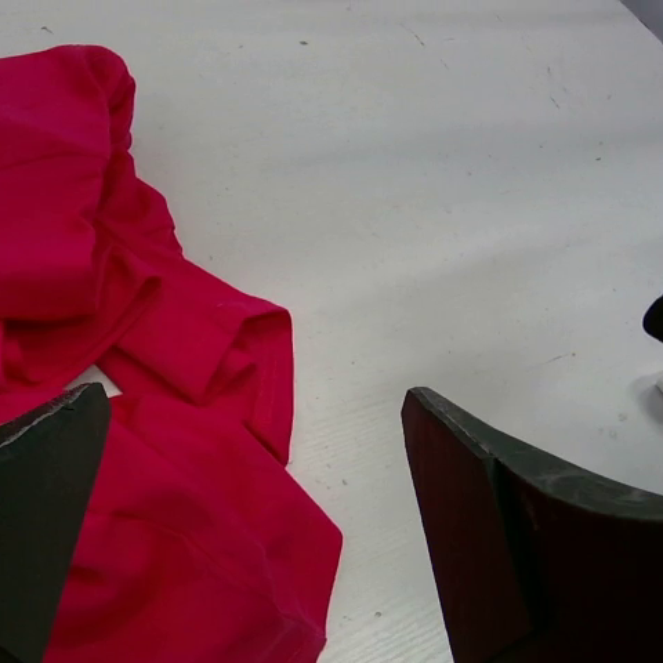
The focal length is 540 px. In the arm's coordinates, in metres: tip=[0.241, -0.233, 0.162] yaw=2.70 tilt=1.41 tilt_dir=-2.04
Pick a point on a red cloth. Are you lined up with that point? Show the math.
Red cloth: pixel (11, 258)
Spot straight below the gripper: (212, 497)
Gap right in the picture ≈ -0.103 m
Gap up in the picture ≈ 0.097 m
Picture right, in the arm's axes = (cos(yaw), sin(yaw)) = (cos(2.70), sin(2.70)) = (-0.904, 0.427)
Picture up, in the arm's axes = (-sin(yaw), cos(yaw)) = (-0.427, -0.904)
Move = gap right × picture right + gap up × picture up = -0.103 × (-0.904, 0.427) + 0.097 × (-0.427, -0.904) = (0.052, -0.132) m
New position = tip + move = (0.241, -0.233) + (0.052, -0.132) = (0.293, -0.365) m
Length of the move = √(0.052² + (-0.132)²) = 0.142 m
Lined up (within 0.02 m)? 0.142 ≥ 0.02, so no
